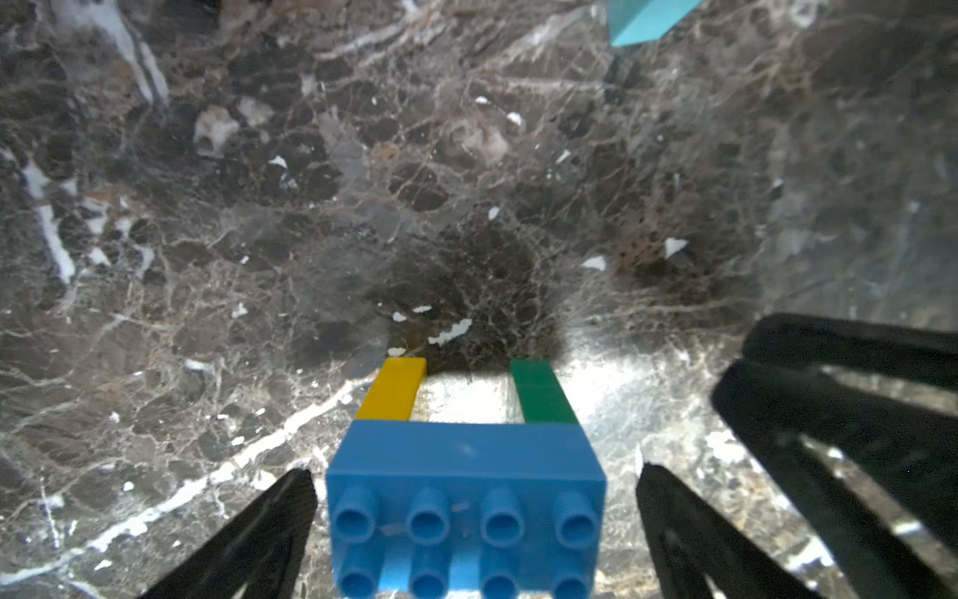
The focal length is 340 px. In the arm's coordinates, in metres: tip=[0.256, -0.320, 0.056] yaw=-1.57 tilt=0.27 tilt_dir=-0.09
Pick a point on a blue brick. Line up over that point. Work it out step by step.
Blue brick: pixel (467, 455)
Where the gripper would land: (471, 480)
Error right in the image ≈ -0.001 m
Error up in the image ≈ 0.017 m
Image right, in the arm's axes = (cos(yaw), sin(yaw)) = (cos(-1.57), sin(-1.57)) = (0.001, -1.000)
Image up, in the arm's axes = (-sin(yaw), cos(yaw)) = (1.000, 0.001)
Move = error right × image right + error up × image up = -0.001 × (0.001, -1.000) + 0.017 × (1.000, 0.001) = (0.017, 0.001) m
New position = tip + move = (0.256, -0.320) + (0.017, 0.001) = (0.273, -0.319) m
Length of the move = √(0.017² + 0.001²) = 0.017 m
Lined up before moving (within 0.02 m)? 0.017 < 0.02, so yes
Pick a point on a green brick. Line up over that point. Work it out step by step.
Green brick: pixel (544, 395)
Where the gripper would land: (471, 480)
Error right in the image ≈ 0.024 m
Error up in the image ≈ 0.017 m
Image right, in the arm's axes = (cos(yaw), sin(yaw)) = (cos(-1.57), sin(-1.57)) = (0.001, -1.000)
Image up, in the arm's axes = (-sin(yaw), cos(yaw)) = (1.000, 0.001)
Move = error right × image right + error up × image up = 0.024 × (0.001, -1.000) + 0.017 × (1.000, 0.001) = (0.017, -0.024) m
New position = tip + move = (0.256, -0.320) + (0.017, -0.024) = (0.273, -0.344) m
Length of the move = √(0.017² + (-0.024)²) = 0.029 m
Lined up before moving (within 0.02 m)? 0.029 ≥ 0.02, so no
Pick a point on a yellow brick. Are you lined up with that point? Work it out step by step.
Yellow brick: pixel (390, 388)
Where the gripper would land: (471, 480)
Error right in the image ≈ -0.026 m
Error up in the image ≈ 0.018 m
Image right, in the arm's axes = (cos(yaw), sin(yaw)) = (cos(-1.57), sin(-1.57)) = (0.001, -1.000)
Image up, in the arm's axes = (-sin(yaw), cos(yaw)) = (1.000, 0.001)
Move = error right × image right + error up × image up = -0.026 × (0.001, -1.000) + 0.018 × (1.000, 0.001) = (0.018, 0.026) m
New position = tip + move = (0.256, -0.320) + (0.018, 0.026) = (0.274, -0.294) m
Length of the move = √(0.018² + 0.026²) = 0.032 m
Lined up (within 0.02 m)? 0.032 ≥ 0.02, so no
